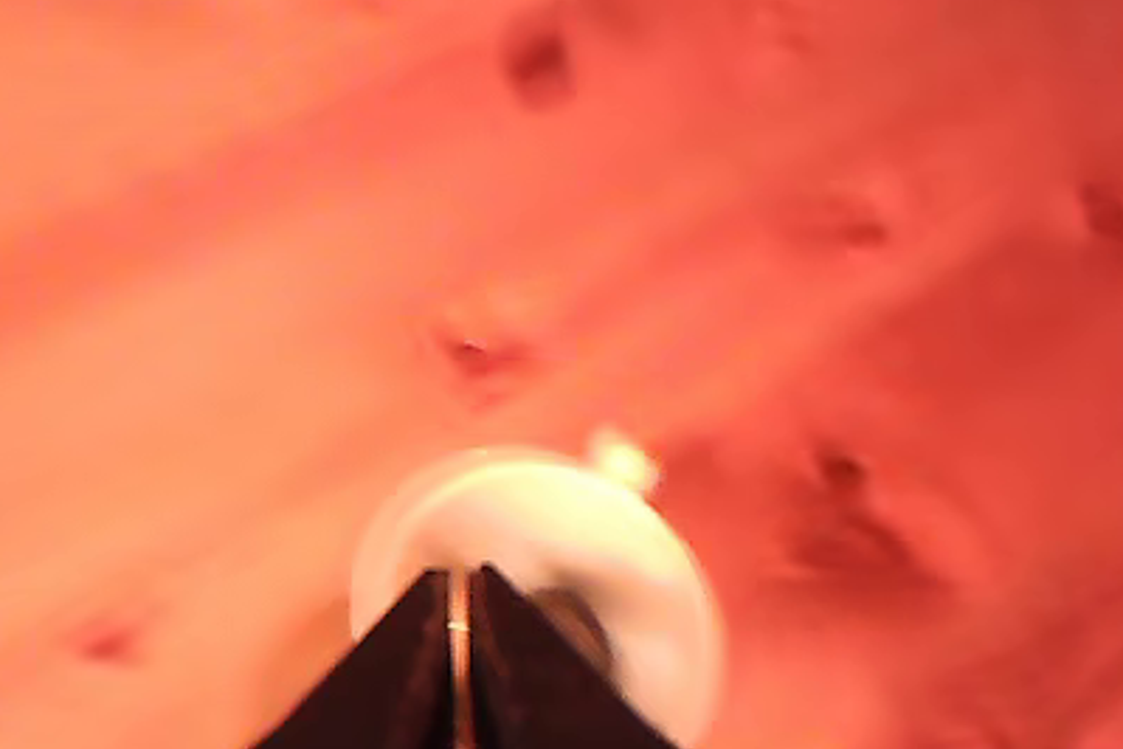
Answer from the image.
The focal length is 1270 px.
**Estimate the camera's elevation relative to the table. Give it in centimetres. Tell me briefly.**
The camera is at 35.9 cm.

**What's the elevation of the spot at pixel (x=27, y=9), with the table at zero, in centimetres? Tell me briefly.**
Its height is 0.0 cm.

